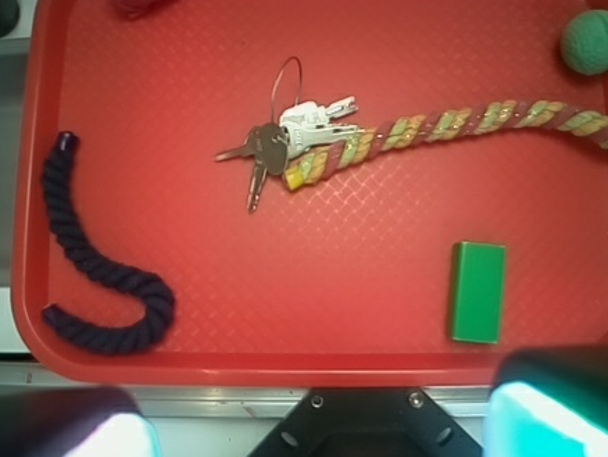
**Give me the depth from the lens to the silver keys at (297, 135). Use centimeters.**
Roughly 28.4 centimeters from the viewpoint.

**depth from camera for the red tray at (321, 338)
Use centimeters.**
It's roughly 27.5 centimeters from the lens.

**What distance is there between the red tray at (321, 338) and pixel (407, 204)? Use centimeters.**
Approximately 9.8 centimeters.

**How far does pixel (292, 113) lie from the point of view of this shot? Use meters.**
The depth is 0.287 meters.

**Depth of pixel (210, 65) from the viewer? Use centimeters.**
Approximately 30.3 centimeters.

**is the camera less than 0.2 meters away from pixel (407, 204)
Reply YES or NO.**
NO

